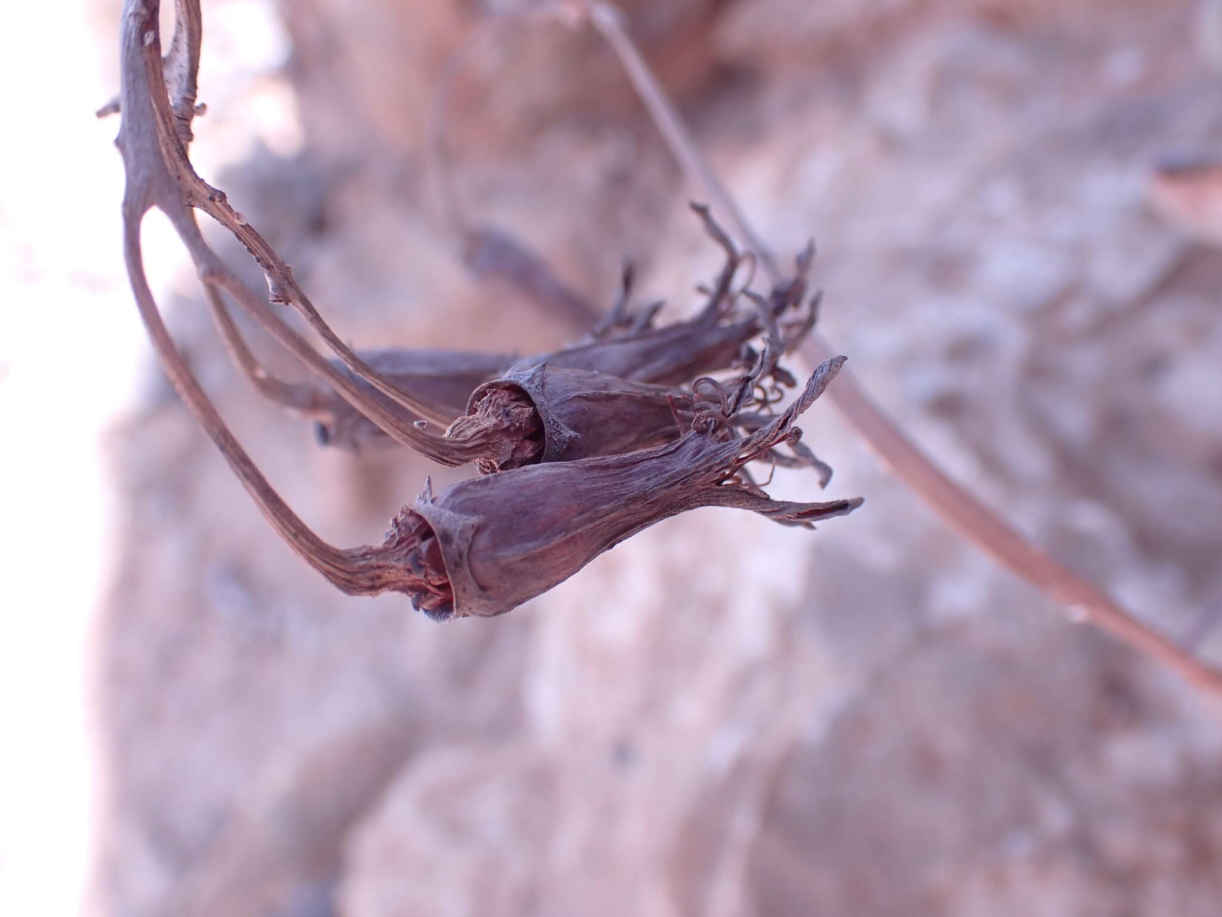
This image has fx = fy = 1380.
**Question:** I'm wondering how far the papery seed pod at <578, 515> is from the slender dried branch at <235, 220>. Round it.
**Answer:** 1in.

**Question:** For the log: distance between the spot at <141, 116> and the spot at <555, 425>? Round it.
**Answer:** 1in.

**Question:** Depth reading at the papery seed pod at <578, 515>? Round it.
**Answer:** 3in.

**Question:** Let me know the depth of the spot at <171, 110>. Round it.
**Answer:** 3in.

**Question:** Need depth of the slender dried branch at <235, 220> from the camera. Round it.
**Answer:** 3in.

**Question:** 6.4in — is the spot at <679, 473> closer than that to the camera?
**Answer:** Yes.

